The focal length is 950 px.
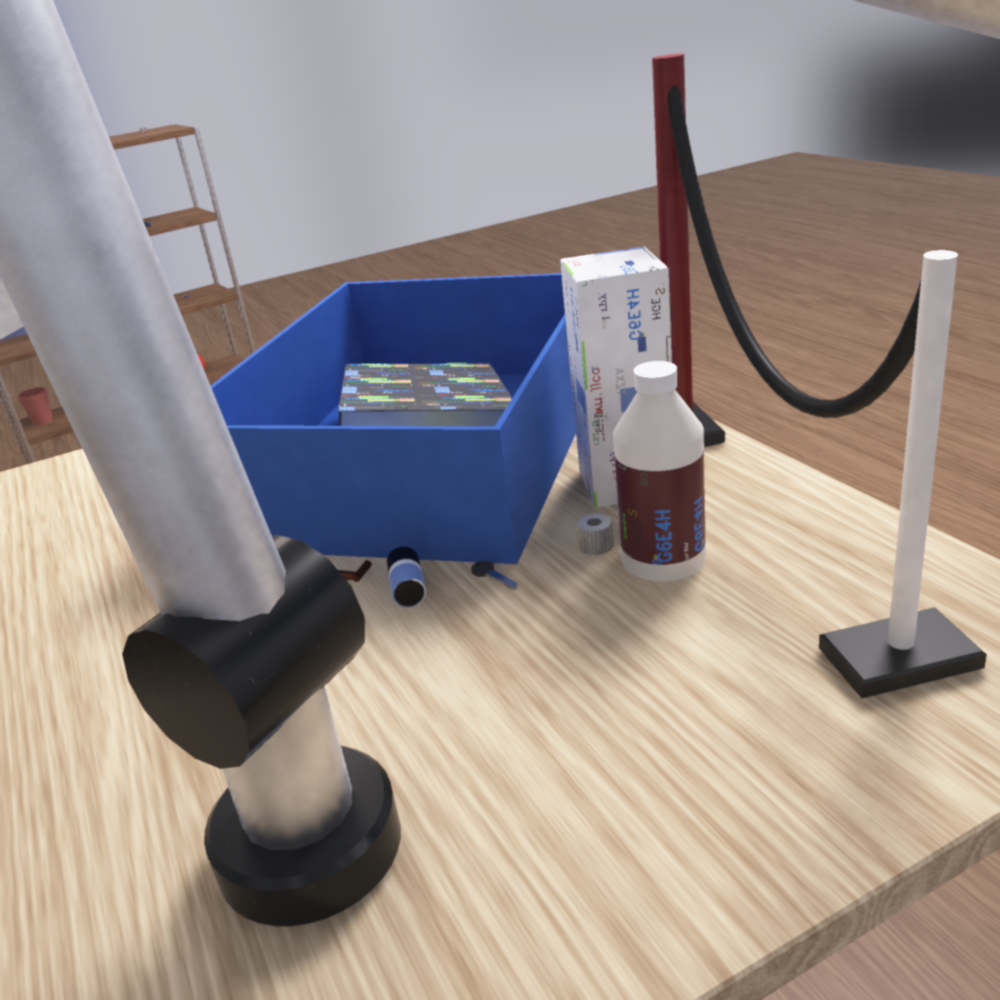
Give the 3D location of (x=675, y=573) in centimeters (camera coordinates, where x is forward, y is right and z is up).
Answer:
(72.0, 13.2, -5.5)

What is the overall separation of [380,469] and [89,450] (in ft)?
1.199

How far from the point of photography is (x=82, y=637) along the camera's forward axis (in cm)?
75.1

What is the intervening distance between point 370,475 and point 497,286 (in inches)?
15.60

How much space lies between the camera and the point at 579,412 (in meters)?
0.831

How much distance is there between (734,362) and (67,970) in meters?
3.181

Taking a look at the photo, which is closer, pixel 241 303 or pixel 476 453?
pixel 476 453

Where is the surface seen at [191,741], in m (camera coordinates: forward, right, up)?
(0.451, -0.146, -0.114)

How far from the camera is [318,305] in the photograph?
1058 millimetres

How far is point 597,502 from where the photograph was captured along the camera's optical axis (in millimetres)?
829

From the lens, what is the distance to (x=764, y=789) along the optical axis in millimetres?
535

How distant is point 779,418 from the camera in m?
2.958

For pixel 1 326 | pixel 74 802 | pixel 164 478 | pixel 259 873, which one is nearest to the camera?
pixel 164 478

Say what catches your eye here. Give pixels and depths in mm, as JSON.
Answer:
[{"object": "gear", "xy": [595, 534], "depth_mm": 758}, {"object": "battery", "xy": [406, 577], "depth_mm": 723}]

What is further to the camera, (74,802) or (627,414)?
(627,414)

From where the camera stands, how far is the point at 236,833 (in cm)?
50.6

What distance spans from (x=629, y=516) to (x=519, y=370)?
1.469 feet

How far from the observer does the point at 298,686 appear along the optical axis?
0.444m
